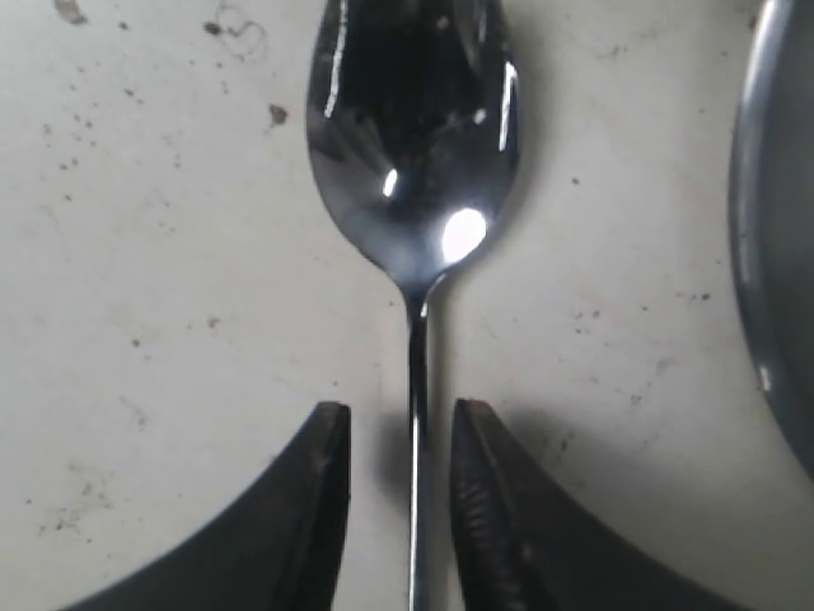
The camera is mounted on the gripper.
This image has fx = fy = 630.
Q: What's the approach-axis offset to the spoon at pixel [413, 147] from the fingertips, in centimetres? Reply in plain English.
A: The axial distance from the jaws to the spoon at pixel [413, 147] is 1.0 centimetres.
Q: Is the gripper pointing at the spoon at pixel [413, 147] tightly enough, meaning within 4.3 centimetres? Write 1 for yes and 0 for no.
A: 0
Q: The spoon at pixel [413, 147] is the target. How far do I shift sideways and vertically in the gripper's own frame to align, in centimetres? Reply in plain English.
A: The in-plane displacement from the gripper axis to the spoon at pixel [413, 147] amounts to 0.2 centimetres right and 5.5 centimetres up.
